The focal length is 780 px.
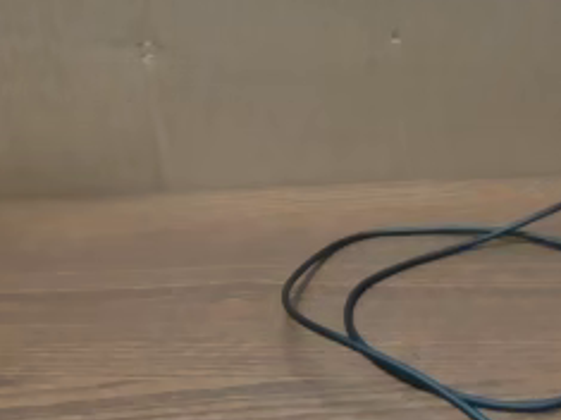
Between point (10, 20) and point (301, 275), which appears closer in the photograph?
point (301, 275)

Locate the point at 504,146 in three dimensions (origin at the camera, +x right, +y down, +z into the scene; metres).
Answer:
(0.172, -0.049, 0.607)

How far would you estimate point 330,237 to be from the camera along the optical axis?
548mm

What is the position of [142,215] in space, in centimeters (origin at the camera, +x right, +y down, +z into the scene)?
(-10.9, 0.5, 60.5)

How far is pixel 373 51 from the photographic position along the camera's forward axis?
587 millimetres

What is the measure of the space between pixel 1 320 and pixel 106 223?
0.463 feet

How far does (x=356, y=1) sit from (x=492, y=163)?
0.165 metres

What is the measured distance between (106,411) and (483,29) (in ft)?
1.242

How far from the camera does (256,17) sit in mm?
585

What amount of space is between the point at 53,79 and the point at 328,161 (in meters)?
0.231

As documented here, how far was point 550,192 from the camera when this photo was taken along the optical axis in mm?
582

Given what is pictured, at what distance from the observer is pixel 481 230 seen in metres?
0.536

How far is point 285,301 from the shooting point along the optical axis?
466mm

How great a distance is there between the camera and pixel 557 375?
390 mm

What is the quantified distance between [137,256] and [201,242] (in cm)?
4.7

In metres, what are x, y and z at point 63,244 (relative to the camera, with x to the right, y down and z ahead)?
(-0.163, 0.026, 0.573)

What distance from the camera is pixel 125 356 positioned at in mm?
437

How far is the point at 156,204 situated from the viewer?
62.7 cm

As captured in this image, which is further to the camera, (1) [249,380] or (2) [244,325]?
(2) [244,325]

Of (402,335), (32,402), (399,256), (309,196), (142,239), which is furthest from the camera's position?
(309,196)

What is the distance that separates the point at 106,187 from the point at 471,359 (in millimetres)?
361

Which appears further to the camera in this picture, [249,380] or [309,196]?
[309,196]

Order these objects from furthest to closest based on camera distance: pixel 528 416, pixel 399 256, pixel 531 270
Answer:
pixel 399 256 → pixel 531 270 → pixel 528 416
